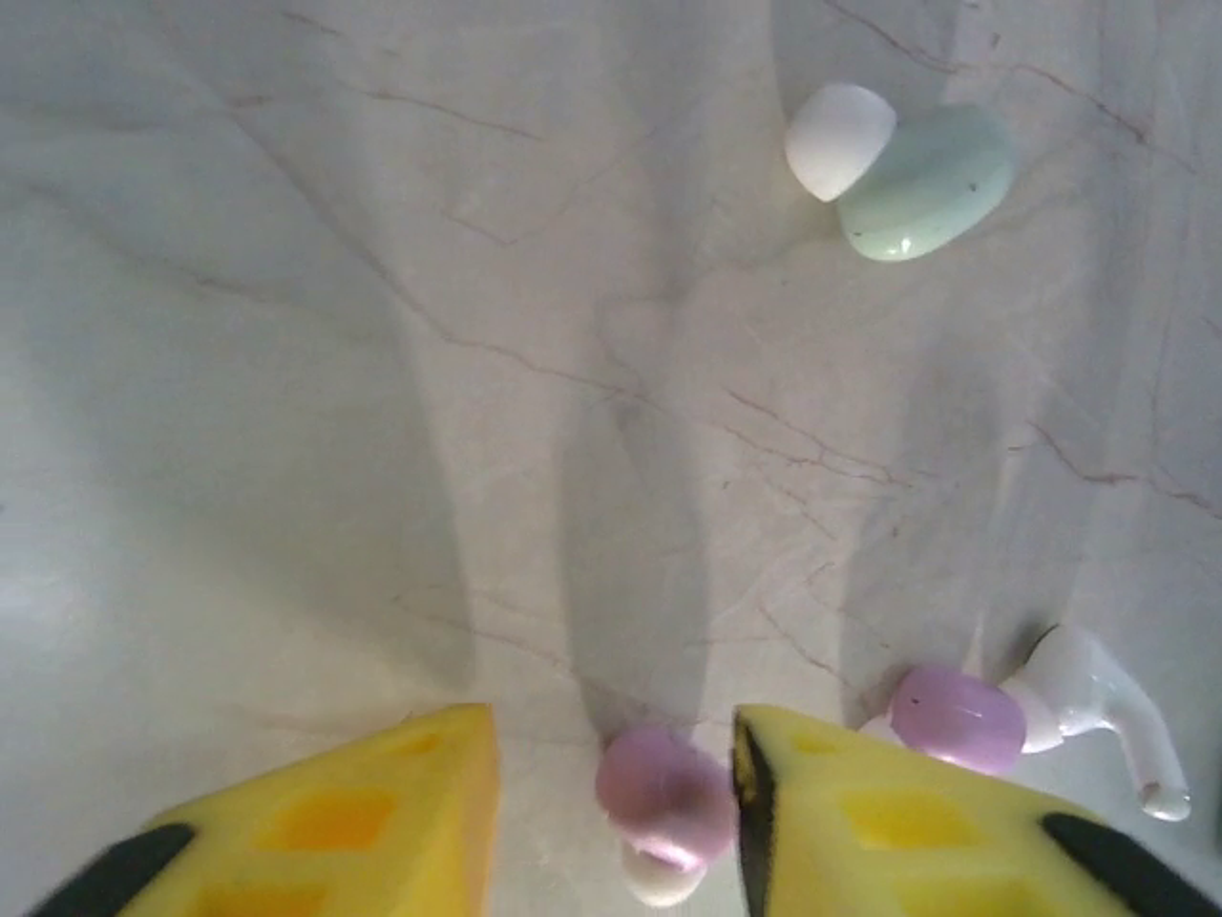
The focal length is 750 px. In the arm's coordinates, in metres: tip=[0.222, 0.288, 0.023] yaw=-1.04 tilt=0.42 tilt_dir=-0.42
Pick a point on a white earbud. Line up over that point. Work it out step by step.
White earbud: pixel (1072, 688)
Going straight down, the gripper lands at: (589, 706)
Gap right in the picture: about 0.078 m
Gap up in the picture: about -0.009 m, after correcting for the viewing angle (in raw pixels, the point is above the landing spot)
Picture right, in the arm's axes = (cos(yaw), sin(yaw)) = (cos(-1.04), sin(-1.04)) = (0.506, -0.862)
Picture up, in the arm's axes = (-sin(yaw), cos(yaw)) = (0.862, 0.506)
Move = gap right * picture right + gap up * picture up = 0.078 * (0.506, -0.862) + (-0.009) * (0.862, 0.506) = (0.032, -0.072) m
New position = tip + move = (0.222, 0.288) + (0.032, -0.072) = (0.254, 0.216) m
Length of the move = sqrt(0.032^2 + (-0.072)^2) = 0.079 m
Lined up before the move (within 0.02 m)? 0.079 >= 0.02, so no
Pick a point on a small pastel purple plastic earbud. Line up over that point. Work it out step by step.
Small pastel purple plastic earbud: pixel (663, 793)
Going straight down, the gripper lands at: (589, 706)
Gap right in the picture: about 0.007 m
Gap up in the picture: about -0.009 m
Picture right, in the arm's axes = (cos(yaw), sin(yaw)) = (cos(-1.04), sin(-1.04)) = (0.506, -0.862)
Picture up, in the arm's axes = (-sin(yaw), cos(yaw)) = (0.862, 0.506)
Move = gap right * picture right + gap up * picture up = 0.007 * (0.506, -0.862) + (-0.009) * (0.862, 0.506) = (-0.004, -0.011) m
New position = tip + move = (0.222, 0.288) + (-0.004, -0.011) = (0.218, 0.277) m
Length of the move = sqrt((-0.004)^2 + (-0.011)^2) = 0.012 m
Lined up before the move (within 0.02 m)? 0.012 < 0.02, so yes
